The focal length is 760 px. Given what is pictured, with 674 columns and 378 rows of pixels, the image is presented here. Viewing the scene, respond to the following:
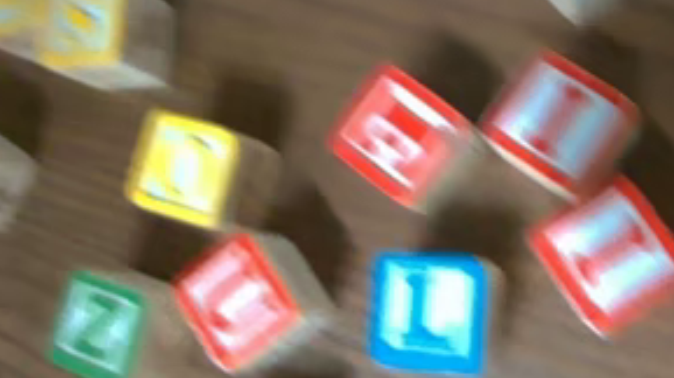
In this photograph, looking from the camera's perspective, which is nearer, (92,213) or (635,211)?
(635,211)

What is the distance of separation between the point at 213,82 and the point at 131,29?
3.2 cm

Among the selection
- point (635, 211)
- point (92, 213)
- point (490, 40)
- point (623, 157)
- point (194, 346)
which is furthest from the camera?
point (92, 213)

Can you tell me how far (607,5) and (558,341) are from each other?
103 millimetres

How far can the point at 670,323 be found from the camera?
0.682 feet

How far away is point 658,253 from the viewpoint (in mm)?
183

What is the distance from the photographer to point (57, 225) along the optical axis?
0.29 meters

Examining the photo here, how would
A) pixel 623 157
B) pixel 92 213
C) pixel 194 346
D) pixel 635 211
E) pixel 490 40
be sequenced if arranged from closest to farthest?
1. pixel 635 211
2. pixel 623 157
3. pixel 490 40
4. pixel 194 346
5. pixel 92 213

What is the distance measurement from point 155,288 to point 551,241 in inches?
5.08

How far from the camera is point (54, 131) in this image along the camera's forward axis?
0.29 metres

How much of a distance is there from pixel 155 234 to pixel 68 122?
0.188ft

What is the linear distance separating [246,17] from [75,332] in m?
0.12

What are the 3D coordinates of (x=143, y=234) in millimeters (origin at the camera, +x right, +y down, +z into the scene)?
(-67, 16, 275)

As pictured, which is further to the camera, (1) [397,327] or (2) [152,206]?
(2) [152,206]

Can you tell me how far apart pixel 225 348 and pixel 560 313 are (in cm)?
9.9

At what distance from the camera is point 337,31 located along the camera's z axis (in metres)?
0.26

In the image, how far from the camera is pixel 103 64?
0.26 metres

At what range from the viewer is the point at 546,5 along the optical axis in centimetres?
23.4

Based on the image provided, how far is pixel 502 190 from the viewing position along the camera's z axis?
23.1 cm

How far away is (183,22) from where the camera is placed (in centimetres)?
28.1

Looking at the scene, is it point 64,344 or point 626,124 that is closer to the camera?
point 626,124

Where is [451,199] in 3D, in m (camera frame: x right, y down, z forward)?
(0.036, 0.003, 0.236)

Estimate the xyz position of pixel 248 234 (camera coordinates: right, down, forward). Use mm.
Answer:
(-25, 13, 227)
